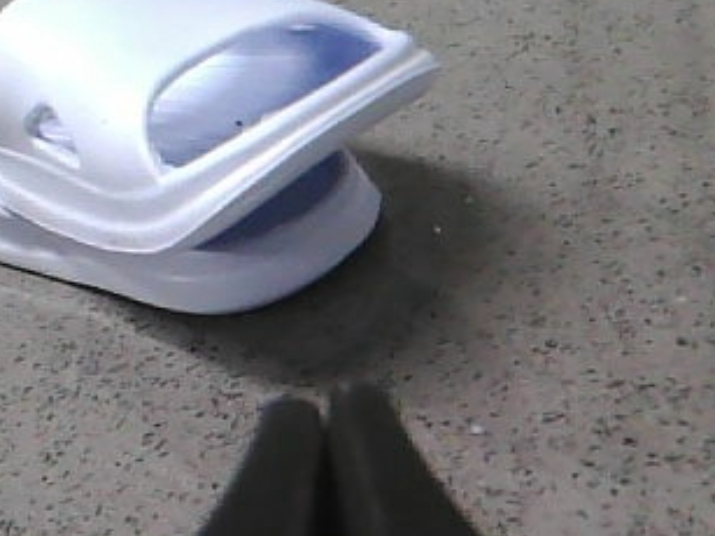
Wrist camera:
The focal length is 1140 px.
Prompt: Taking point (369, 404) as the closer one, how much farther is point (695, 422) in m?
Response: 0.154

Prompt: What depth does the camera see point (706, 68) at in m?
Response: 0.381

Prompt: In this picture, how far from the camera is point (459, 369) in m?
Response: 0.299

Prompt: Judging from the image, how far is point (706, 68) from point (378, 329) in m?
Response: 0.152

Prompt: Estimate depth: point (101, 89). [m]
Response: 0.282

